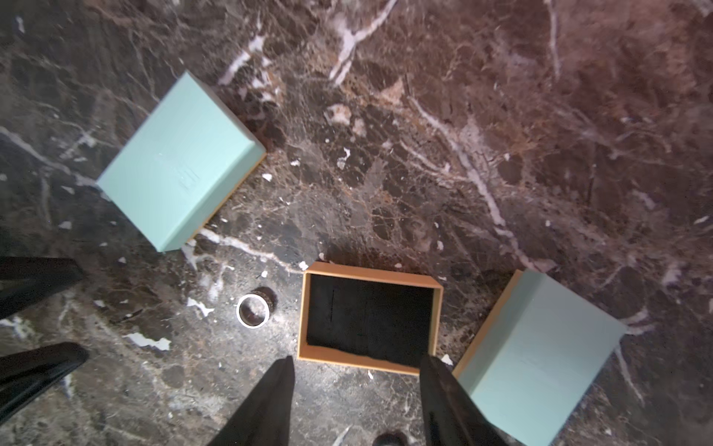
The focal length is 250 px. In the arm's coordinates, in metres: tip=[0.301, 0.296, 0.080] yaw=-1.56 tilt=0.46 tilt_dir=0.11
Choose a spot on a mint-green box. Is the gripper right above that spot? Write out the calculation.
Mint-green box: pixel (546, 341)
Going straight down, the gripper lands at: (358, 321)
Gap right in the picture ≈ 0.100 m
Gap up in the picture ≈ -0.003 m
Picture right, in the arm's axes = (cos(yaw), sin(yaw)) = (cos(-1.56), sin(-1.56)) = (0.011, -1.000)
Picture up, in the arm's axes = (-sin(yaw), cos(yaw)) = (1.000, 0.011)
Move = gap right × picture right + gap up × picture up = 0.100 × (0.011, -1.000) + (-0.003) × (1.000, 0.011) = (-0.002, -0.100) m
Goal = tip + move = (0.301, 0.296) + (-0.002, -0.100) = (0.299, 0.196) m
Distance to move = √((-0.002)² + (-0.100)²) = 0.100 m
Lined up (within 0.02 m)? 0.100 ≥ 0.02, so no
